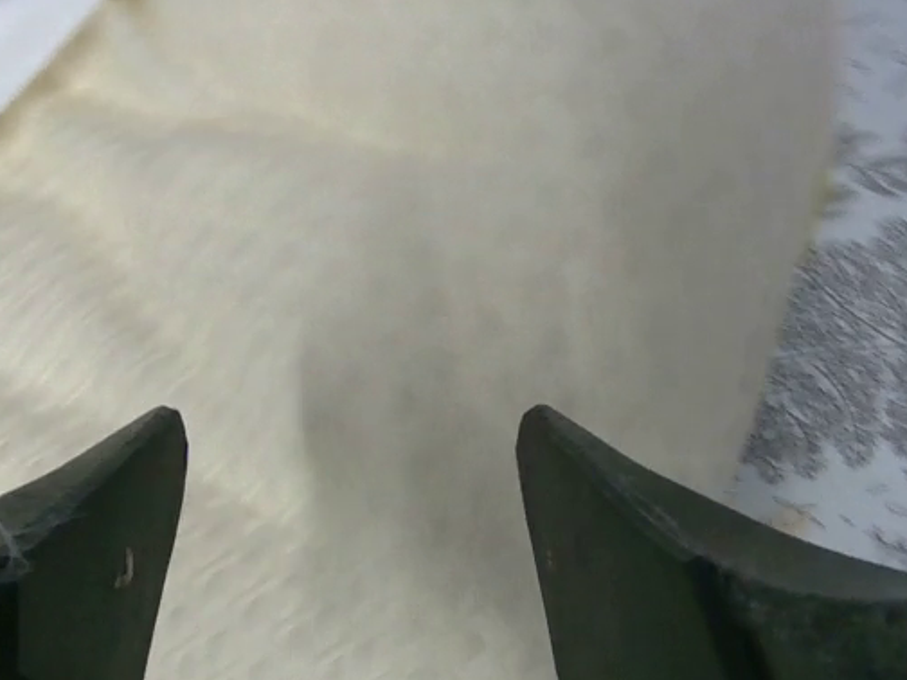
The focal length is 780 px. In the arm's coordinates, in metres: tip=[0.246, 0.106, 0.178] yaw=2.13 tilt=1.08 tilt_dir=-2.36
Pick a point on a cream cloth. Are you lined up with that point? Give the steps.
Cream cloth: pixel (387, 195)
Where the gripper would land if it went straight down: (467, 430)
Gap right in the picture ≈ -0.022 m
Gap up in the picture ≈ 0.073 m
Picture right, in the arm's axes = (cos(yaw), sin(yaw)) = (cos(2.13), sin(2.13)) = (-0.531, 0.848)
Picture up, in the arm's axes = (-sin(yaw), cos(yaw)) = (-0.848, -0.531)
Move = gap right × picture right + gap up × picture up = -0.022 × (-0.531, 0.848) + 0.073 × (-0.848, -0.531) = (-0.050, -0.057) m
Goal = tip + move = (0.246, 0.106) + (-0.050, -0.057) = (0.196, 0.049) m
Distance to move = √((-0.050)² + (-0.057)²) = 0.076 m
Lined up (within 0.02 m)? 0.076 ≥ 0.02, so no
